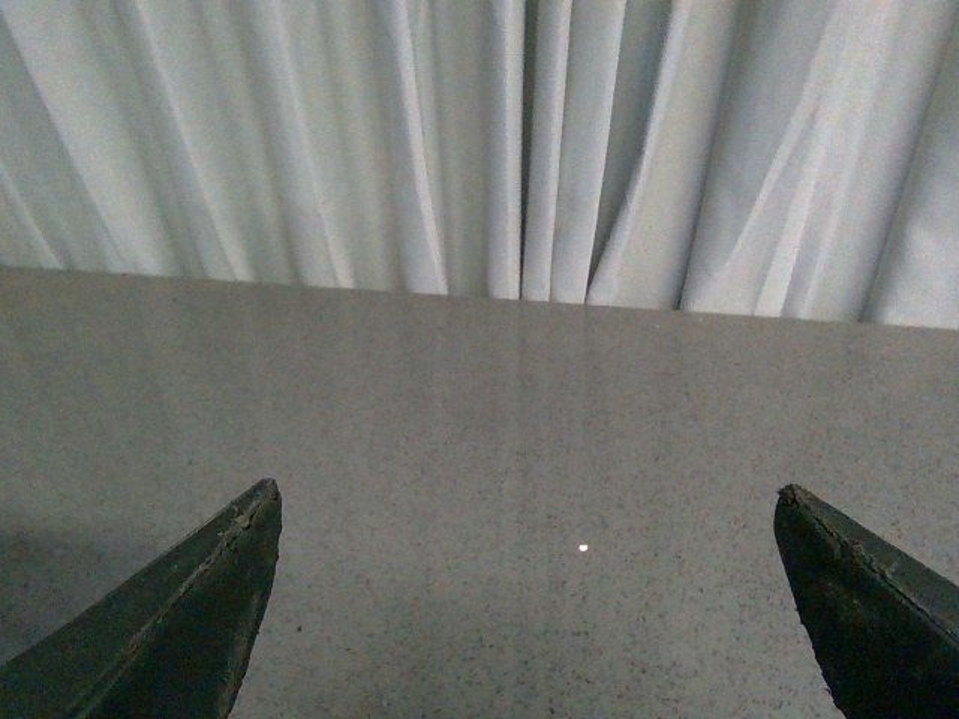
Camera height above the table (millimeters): 309
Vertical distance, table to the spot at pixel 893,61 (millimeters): 248
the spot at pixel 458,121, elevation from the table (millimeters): 193
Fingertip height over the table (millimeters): 236
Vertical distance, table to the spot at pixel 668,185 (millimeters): 139
